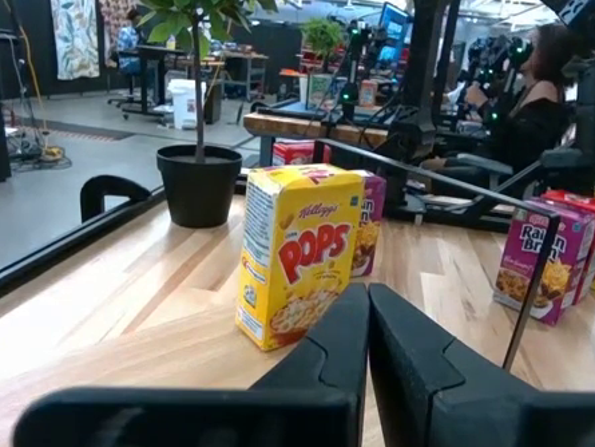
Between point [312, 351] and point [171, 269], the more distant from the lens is point [171, 269].
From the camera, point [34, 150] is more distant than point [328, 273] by 3498 mm.
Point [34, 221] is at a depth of 2833 mm.
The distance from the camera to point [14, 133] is 3922 mm.
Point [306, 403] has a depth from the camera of 34 mm.
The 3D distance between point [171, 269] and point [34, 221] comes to 2749 mm.
